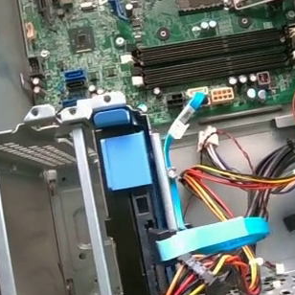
**Question:** The surface at (137, 279) closer than the surface at (182, 147)?
(a) No
(b) Yes
**Answer:** b

**Question:** What's the distance between the surface at (190, 164) and the surface at (19, 55)?
(a) 3.7 cm
(b) 17.3 cm
(c) 8.0 cm
**Answer:** b

**Question:** Report the depth value at the surface at (23, 216).
(a) 13.4 cm
(b) 27.3 cm
**Answer:** b

**Question:** Please compute the straight-line distance between the surface at (182, 147) and the surface at (137, 279).
(a) 36.1 cm
(b) 17.5 cm
**Answer:** b

